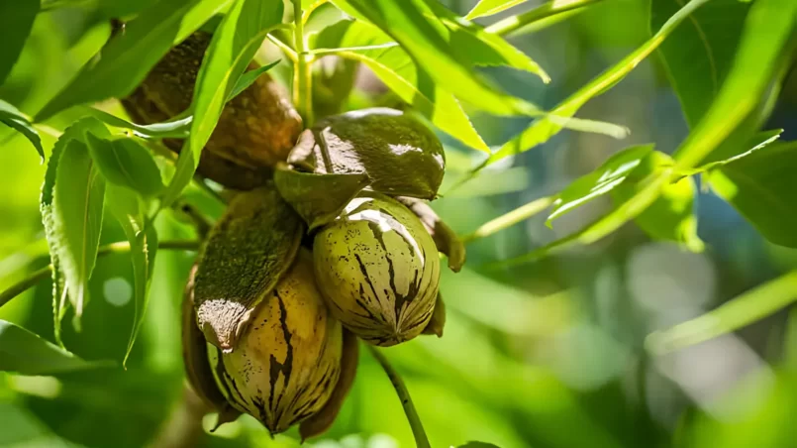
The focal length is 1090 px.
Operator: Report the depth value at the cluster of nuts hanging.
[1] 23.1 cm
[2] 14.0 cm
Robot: 1
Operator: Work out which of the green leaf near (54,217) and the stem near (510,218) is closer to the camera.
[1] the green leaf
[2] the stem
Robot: 1
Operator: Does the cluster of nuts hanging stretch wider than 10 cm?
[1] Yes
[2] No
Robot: 2
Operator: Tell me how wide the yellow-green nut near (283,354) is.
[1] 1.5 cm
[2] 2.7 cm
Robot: 2
